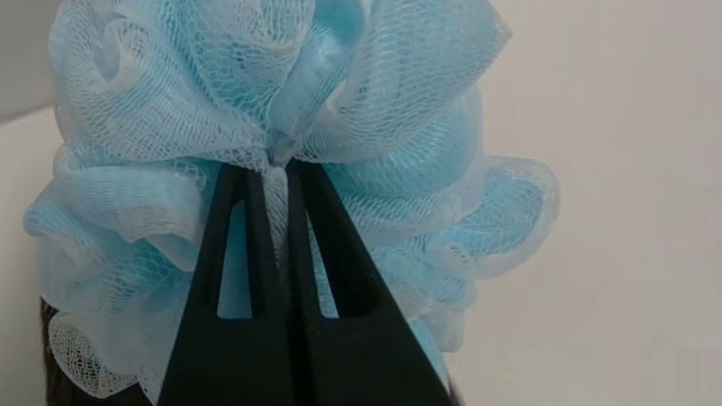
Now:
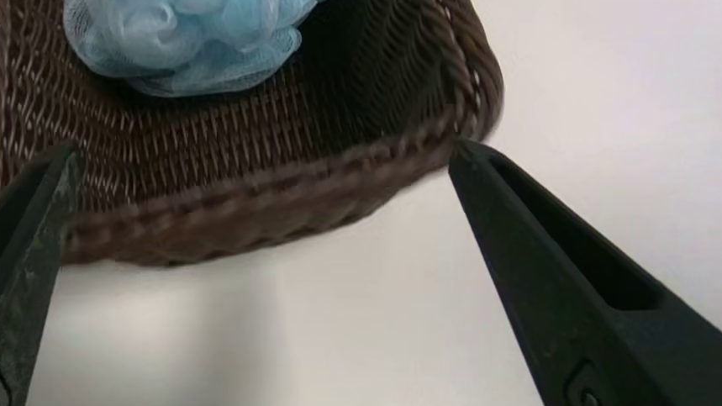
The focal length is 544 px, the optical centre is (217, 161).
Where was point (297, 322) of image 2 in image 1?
out of view
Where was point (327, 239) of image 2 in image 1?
out of view
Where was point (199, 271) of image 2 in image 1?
out of view
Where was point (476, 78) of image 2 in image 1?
out of view
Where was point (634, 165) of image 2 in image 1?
out of view
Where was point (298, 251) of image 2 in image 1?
out of view
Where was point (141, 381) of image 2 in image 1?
out of view
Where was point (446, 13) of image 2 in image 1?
out of view
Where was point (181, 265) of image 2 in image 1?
out of view
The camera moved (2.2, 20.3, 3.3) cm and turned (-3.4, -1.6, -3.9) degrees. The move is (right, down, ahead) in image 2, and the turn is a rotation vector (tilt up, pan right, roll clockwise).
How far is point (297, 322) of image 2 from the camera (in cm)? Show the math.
Same point in image 1: out of view, so can't triangulate
Estimated depth: about 25.9 cm
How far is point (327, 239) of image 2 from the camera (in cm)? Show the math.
Same point in image 1: out of view, so can't triangulate
Estimated depth: about 27.3 cm
